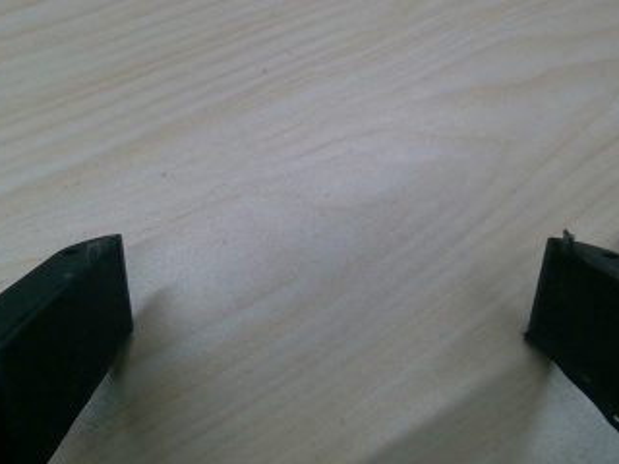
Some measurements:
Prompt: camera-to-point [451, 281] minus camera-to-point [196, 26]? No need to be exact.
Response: -4 cm

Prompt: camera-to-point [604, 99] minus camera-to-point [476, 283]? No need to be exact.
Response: 3 cm

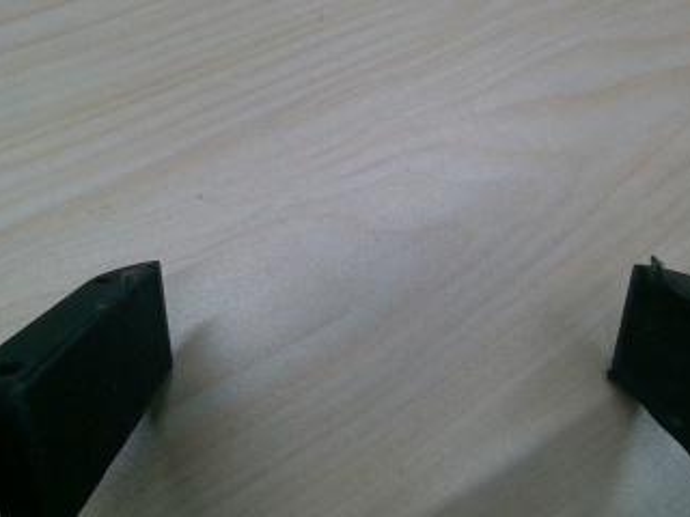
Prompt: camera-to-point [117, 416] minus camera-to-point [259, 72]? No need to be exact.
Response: -6 cm

